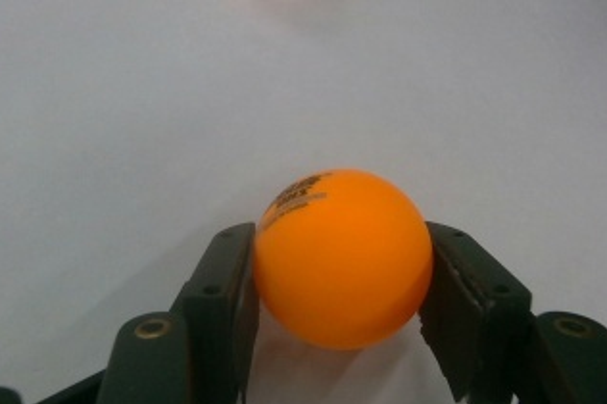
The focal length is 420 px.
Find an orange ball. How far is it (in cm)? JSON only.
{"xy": [344, 247], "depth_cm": 6.9}
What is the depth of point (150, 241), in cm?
12.2
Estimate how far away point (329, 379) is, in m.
0.110
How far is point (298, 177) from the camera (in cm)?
14.1
